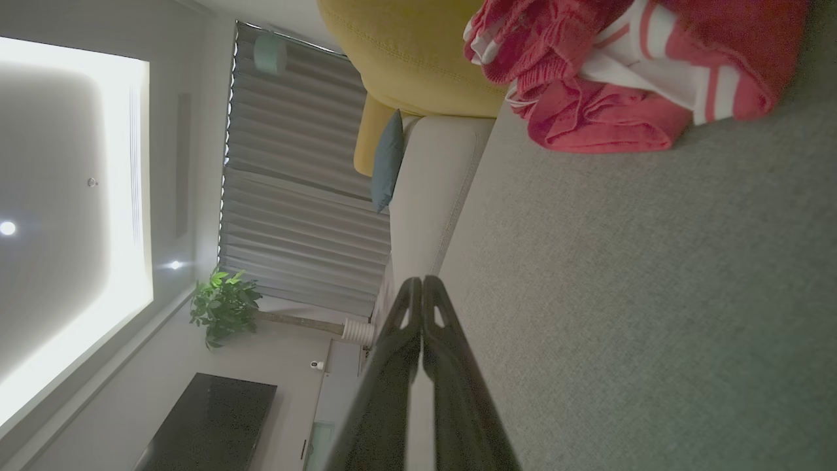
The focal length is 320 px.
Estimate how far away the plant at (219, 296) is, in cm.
347.4
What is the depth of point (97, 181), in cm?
227.9
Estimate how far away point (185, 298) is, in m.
3.781
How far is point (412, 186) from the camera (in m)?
1.049
